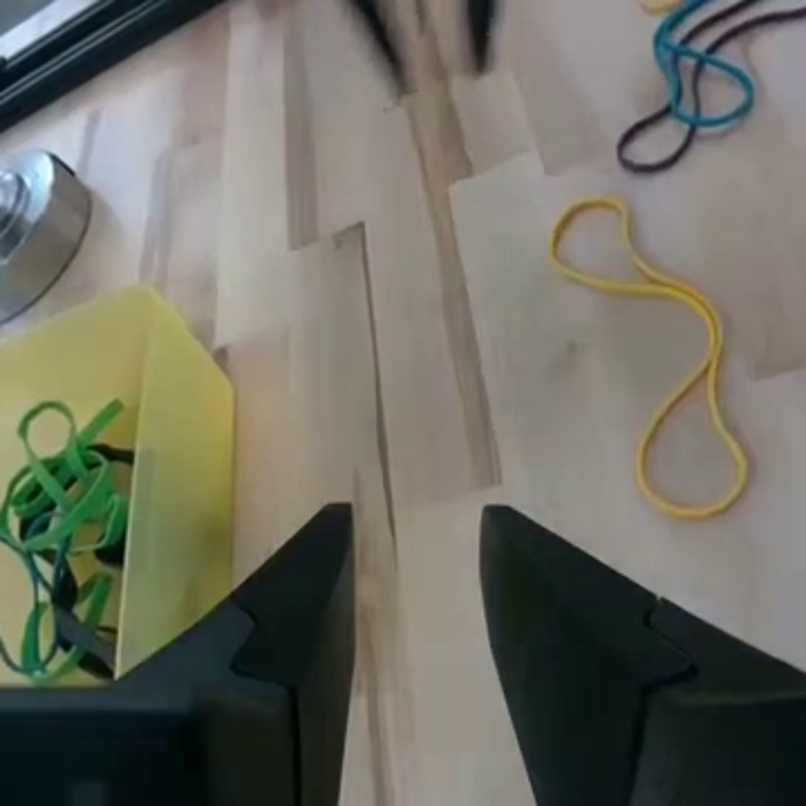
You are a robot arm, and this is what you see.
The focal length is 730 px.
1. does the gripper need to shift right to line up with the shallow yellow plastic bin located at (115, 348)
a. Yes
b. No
b
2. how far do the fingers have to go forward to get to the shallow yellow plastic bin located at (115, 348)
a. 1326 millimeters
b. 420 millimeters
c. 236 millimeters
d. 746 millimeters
c
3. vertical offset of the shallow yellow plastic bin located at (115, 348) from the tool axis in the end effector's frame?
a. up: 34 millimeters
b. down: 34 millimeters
b
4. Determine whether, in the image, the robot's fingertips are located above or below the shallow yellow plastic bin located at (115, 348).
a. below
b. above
a
